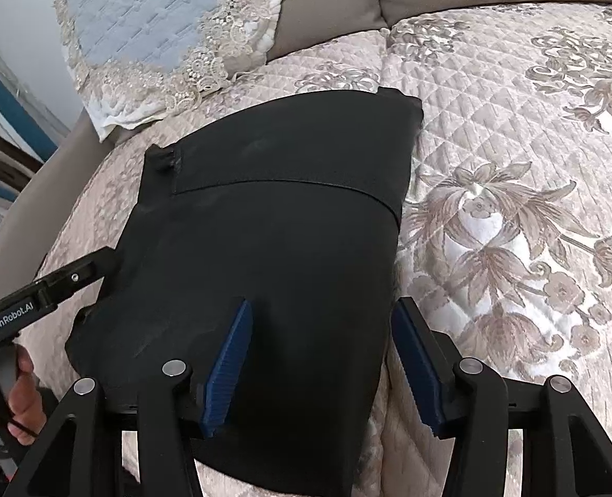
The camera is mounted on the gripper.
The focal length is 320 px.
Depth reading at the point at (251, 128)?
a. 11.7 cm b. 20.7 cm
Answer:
b
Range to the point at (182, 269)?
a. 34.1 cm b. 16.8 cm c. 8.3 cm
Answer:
b
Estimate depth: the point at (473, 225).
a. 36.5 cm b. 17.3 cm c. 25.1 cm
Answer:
b
